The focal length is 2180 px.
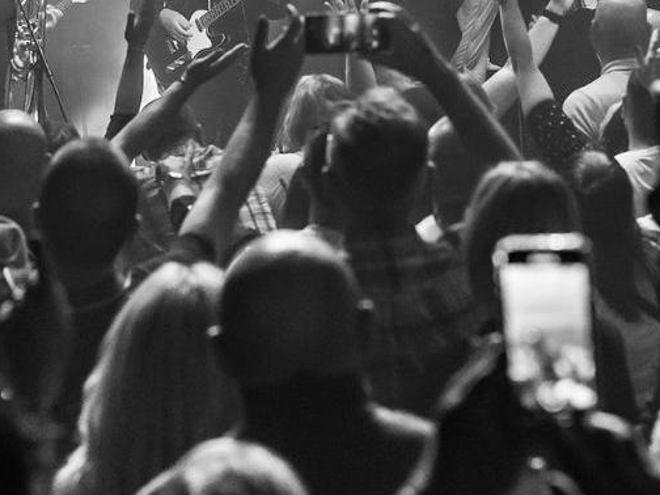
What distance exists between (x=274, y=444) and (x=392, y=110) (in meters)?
1.02

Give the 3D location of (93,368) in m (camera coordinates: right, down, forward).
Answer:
(-0.38, 0.20, 3.50)

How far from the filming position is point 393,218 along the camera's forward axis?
3545mm

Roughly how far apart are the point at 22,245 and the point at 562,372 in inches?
98.2

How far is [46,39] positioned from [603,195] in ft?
30.0

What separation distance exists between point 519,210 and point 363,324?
85 centimetres

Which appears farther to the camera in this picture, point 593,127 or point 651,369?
point 593,127

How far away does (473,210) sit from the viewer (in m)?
3.64

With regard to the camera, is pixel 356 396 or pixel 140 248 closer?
pixel 356 396

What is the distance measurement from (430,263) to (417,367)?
182 millimetres

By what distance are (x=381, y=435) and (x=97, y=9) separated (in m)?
11.0

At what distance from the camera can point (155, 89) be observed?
13.4 m

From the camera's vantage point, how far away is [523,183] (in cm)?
355

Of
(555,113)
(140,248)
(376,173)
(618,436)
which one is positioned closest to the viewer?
(618,436)

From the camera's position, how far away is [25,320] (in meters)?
2.92

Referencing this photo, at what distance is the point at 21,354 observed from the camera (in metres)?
2.93

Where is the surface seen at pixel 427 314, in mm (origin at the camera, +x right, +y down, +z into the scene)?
(152, 105, 3454)

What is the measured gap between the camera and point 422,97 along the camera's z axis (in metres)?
6.88

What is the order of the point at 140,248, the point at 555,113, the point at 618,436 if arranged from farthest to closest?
the point at 555,113, the point at 140,248, the point at 618,436

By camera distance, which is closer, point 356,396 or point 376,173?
point 356,396

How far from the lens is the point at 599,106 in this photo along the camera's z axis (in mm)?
7050

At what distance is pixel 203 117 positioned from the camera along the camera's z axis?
1236 centimetres

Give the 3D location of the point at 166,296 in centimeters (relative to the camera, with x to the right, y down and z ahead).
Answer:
(-21, 6, 286)
